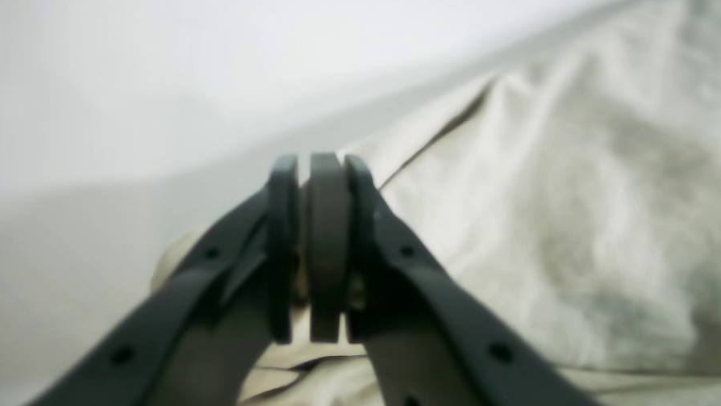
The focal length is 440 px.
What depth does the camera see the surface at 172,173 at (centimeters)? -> 20.4 cm
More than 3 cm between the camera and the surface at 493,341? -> Yes
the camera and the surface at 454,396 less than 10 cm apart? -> Yes
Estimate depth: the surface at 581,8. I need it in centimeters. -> 18.4 cm
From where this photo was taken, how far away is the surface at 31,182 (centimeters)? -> 20.1 cm
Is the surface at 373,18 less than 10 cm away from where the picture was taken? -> No
